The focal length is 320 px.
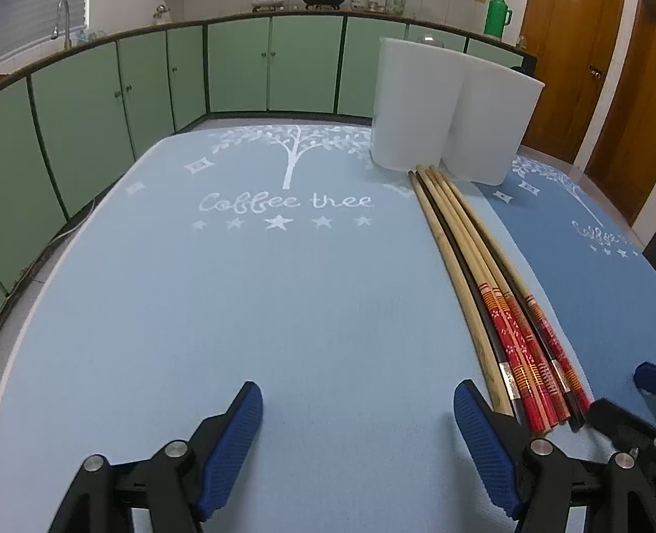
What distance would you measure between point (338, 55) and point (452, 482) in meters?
2.065

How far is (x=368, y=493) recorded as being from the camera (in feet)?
0.301

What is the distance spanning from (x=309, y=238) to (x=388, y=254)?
4.9cm

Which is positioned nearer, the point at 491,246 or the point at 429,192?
the point at 491,246

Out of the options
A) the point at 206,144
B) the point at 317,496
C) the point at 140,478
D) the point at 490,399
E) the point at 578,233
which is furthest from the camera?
the point at 206,144

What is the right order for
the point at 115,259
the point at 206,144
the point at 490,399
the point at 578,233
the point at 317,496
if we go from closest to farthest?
the point at 317,496 → the point at 490,399 → the point at 115,259 → the point at 578,233 → the point at 206,144

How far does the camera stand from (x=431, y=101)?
0.743ft

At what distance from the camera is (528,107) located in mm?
215

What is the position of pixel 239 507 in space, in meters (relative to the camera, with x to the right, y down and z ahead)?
(-0.034, 0.085, 0.086)

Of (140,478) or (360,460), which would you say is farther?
(360,460)

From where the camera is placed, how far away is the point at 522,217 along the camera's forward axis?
23.7 cm

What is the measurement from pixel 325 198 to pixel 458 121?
0.477 ft

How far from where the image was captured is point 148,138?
4.586 ft

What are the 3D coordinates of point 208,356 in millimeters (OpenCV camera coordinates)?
(-55, 39, 132)

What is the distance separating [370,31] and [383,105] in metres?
1.787

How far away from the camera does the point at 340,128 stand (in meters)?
0.349

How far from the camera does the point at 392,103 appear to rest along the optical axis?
0.234 meters

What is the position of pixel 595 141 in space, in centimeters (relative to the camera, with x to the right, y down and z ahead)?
(223.0, -117.7, 181.4)

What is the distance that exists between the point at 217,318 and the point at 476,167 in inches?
10.24

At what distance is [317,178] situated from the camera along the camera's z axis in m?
0.253

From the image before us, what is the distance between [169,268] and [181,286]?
0.020 metres

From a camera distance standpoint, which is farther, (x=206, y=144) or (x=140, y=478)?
(x=206, y=144)

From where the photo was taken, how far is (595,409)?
9.9 centimetres
